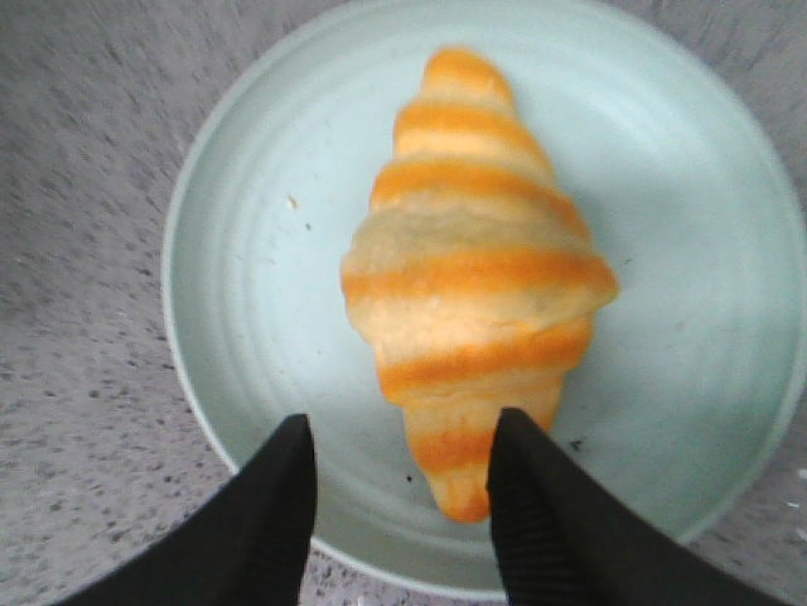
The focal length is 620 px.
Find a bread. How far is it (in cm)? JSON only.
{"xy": [477, 280], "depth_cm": 17.9}
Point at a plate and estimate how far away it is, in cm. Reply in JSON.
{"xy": [682, 397], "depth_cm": 21.7}
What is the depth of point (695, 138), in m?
0.231
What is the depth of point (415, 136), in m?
0.210
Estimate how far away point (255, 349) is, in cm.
21.8
